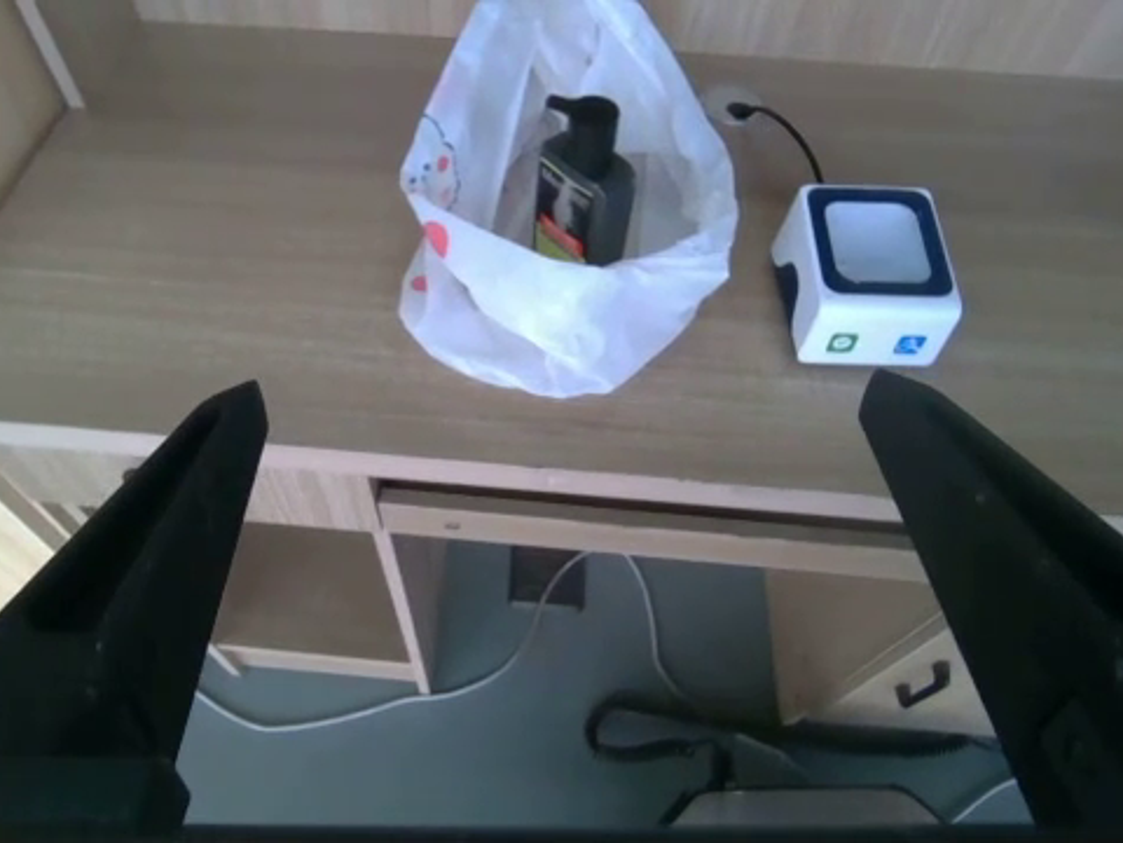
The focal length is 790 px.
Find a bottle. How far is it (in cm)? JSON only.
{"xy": [586, 179], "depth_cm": 46.8}
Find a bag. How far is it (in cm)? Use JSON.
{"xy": [548, 326], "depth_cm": 44.1}
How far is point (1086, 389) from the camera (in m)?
0.502
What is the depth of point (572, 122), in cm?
45.1
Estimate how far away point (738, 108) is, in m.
0.657
